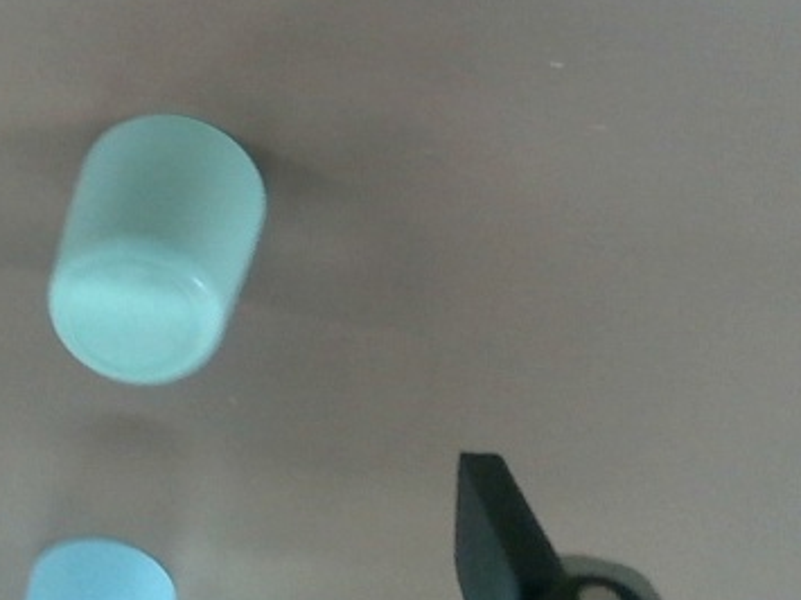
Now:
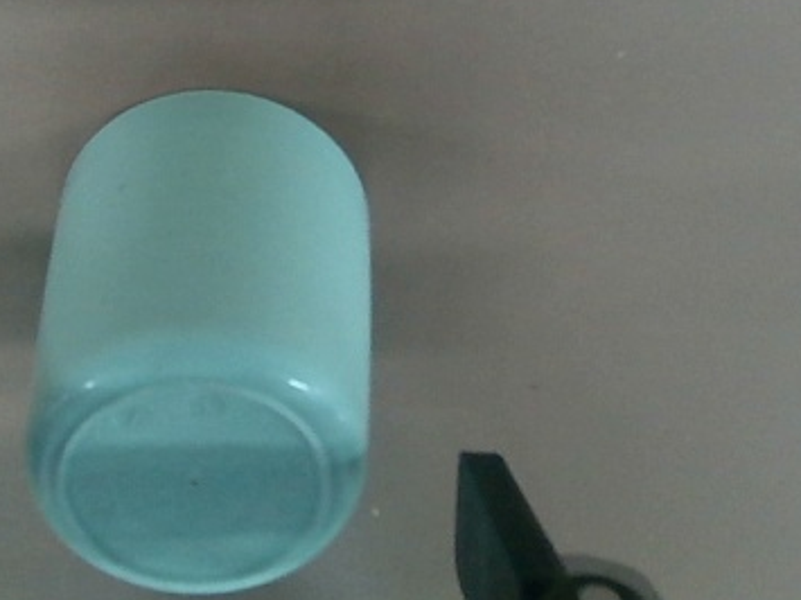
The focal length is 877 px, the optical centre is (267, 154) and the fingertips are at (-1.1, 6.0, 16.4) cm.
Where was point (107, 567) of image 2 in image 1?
[76, 353]
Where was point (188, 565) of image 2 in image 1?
[116, 360]
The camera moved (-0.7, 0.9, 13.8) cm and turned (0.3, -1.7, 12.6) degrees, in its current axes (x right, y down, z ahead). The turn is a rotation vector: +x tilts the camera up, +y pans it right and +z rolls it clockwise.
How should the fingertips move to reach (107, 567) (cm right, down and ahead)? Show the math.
Match in image 1: (76, 353)
Lens distortion: small
Without the rotation = (76, 353) rotated by (-0.3, 1.7, -12.6) degrees = (151, 391)
Disparity in y = 391 - 567 = -176 px
Pixels from centre = 391 - 154 = 237 px
Depth = (focal length * move down - pixels from centre * move ahead) / disparity = (877 * 0.9 - 237 * 13.8) / (-176) = (789.3 - 3270.6) / (-176) = -2481.3 / (-176) = 14.1 cm
Right of the camera = (x - centre x) * depth / focal length = (107 - 267) * 14.1 / 877 = -2.6 cm
Down from the camera = (y - centre y) * depth / focal length = (567 - 154) * 14.1 / 877 = 6.6 cm
Offset = (right, down, depth) - fingertips = (-2.6, 6.6, 14.1) - (-1.1, 6.0, 16.4) = (-1.5, 0.6, -2.3) cm
Between the fingers? yes
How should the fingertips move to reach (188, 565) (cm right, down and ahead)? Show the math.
Match in image 1: (116, 360)
Lens distortion: small
Without the rotation = (116, 360) rotated by (-0.3, 1.7, -12.6) degrees = (191, 389)
Disparity in y = 389 - 565 = -176 px
Pixels from centre = 389 - 154 = 235 px
Depth = (focal length * move down - pixels from centre * move ahead) / disparity = (877 * 0.9 - 235 * 13.8) / (-176) = (789.3 - 3243) / (-176) = -2453.7 / (-176) = 13.9 cm
Right of the camera = (x - centre x) * depth / focal length = (188 - 267) * 13.9 / 877 = -1.3 cm
Down from the camera = (y - centre y) * depth / focal length = (565 - 154) * 13.9 / 877 = 6.5 cm
Offset = (right, down, depth) - fingertips = (-1.3, 6.5, 13.9) - (-1.1, 6.0, 16.4) = (-0.2, 0.5, -2.5) cm
Between the fingers? maybe
